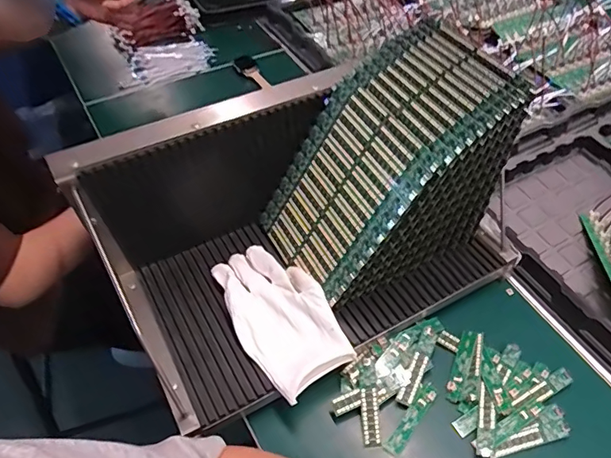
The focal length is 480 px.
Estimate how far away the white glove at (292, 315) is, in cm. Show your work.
Endpoints: (246, 249), (320, 378)
Physical size ~ 15.6 cm
Size in the image = sqrt((320 - 246)**2 + (378 - 249)**2) = 149 px
Depth = focal length * physical size / size in the image = 480 * 15.6 / 149 = 50.3 cm
